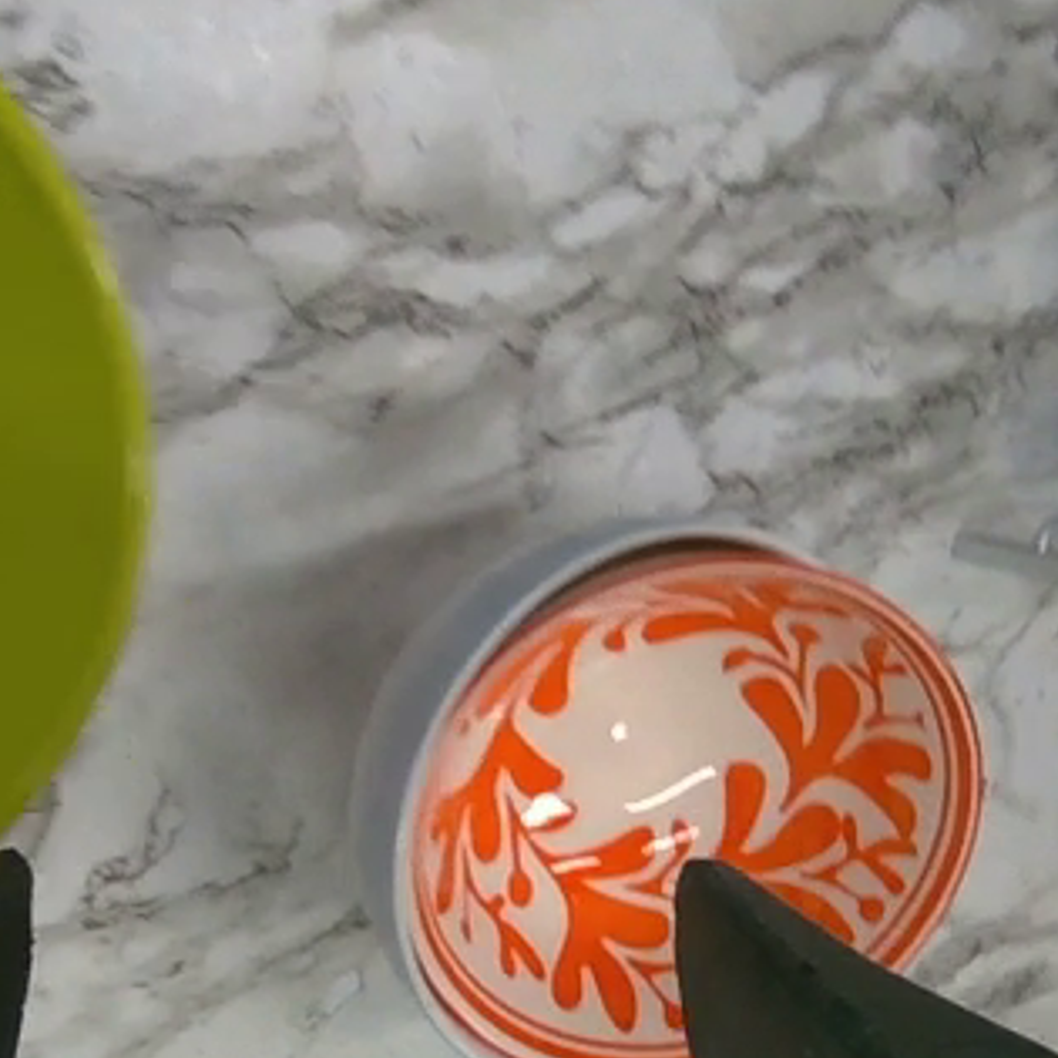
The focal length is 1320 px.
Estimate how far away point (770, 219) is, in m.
0.300
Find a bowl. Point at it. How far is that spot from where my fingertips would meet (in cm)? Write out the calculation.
Where the fingertips would meet: pixel (351, 889), depth ≈ 14.9 cm
Bowl: pixel (693, 690), depth ≈ 28.8 cm
Ahead = object depth − fingertip depth = 28.8 − 14.9 = 13.9 cm
Right of the fingertips ≈ 6.8 cm
Down from the fingertips ≈ -2.6 cm
Distance = √(ahead² + right² + down²) = √(13.9² + 6.8² + (-2.6)²) = 15.7 cm
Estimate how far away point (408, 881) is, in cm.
24.3
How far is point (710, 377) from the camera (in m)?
0.306
